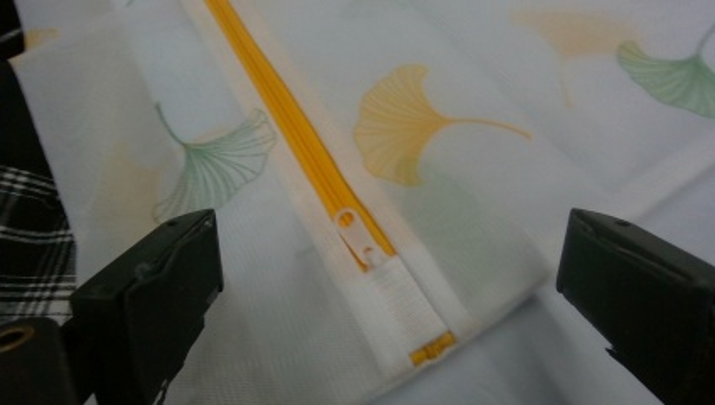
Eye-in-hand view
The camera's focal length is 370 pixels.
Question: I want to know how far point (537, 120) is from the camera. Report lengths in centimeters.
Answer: 13.6 cm.

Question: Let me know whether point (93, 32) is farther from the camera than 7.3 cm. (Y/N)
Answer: Y.

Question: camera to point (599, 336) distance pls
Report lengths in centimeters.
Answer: 10.2 cm.

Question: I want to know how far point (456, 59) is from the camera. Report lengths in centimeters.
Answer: 15.2 cm.

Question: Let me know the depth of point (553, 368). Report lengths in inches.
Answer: 3.9 in.

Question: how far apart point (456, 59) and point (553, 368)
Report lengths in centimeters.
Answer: 11.8 cm.

